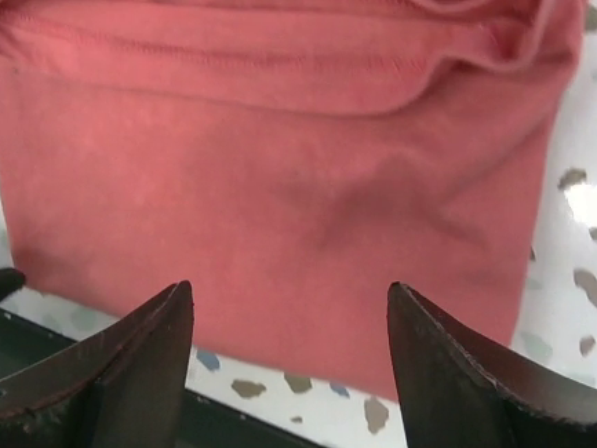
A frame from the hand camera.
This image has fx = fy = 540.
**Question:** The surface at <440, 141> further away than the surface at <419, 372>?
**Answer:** yes

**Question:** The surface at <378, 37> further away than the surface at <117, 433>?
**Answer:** yes

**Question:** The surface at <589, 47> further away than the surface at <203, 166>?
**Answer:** no

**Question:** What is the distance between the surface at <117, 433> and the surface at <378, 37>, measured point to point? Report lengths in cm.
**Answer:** 14.9 cm

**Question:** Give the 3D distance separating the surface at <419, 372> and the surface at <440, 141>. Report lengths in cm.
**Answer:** 9.9 cm

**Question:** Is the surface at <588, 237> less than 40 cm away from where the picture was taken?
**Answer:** yes

